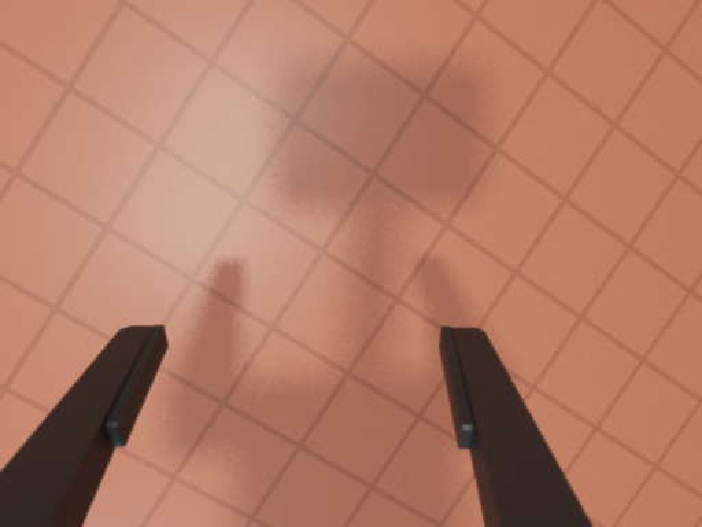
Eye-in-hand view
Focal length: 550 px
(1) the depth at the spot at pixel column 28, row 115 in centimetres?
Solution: Approximately 16.3 centimetres.
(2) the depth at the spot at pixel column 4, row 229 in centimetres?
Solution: Approximately 16.7 centimetres.
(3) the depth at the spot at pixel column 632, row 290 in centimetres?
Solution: Approximately 19.7 centimetres.
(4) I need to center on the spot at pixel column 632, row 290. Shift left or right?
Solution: Right.
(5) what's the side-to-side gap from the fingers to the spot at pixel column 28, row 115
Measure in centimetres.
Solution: Left: 8.8 centimetres.
